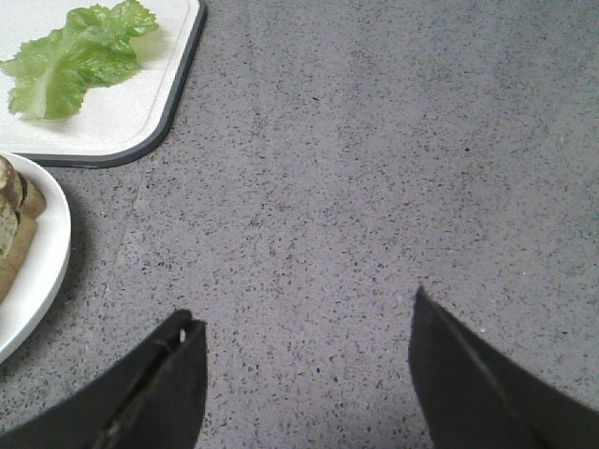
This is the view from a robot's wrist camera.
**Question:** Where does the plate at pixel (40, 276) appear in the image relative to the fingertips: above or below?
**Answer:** The plate at pixel (40, 276) appears above the fingertips in the image.

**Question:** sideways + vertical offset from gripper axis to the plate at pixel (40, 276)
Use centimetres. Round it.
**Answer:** Move the gripper 15 cm to the left and 6 cm down.

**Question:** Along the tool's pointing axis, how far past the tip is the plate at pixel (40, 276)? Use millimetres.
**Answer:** 145 mm from the fingertips.

